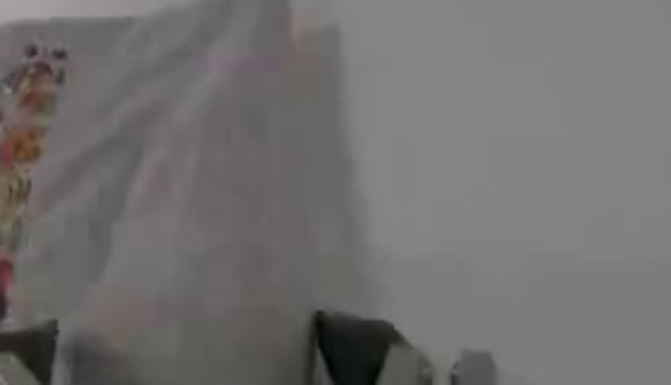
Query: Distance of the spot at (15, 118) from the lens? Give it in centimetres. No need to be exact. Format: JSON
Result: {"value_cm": 30}
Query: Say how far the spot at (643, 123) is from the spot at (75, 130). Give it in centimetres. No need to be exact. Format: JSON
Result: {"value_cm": 19}
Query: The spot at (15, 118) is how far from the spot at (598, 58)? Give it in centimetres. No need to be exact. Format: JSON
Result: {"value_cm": 22}
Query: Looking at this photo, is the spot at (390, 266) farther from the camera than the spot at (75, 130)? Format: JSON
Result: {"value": false}
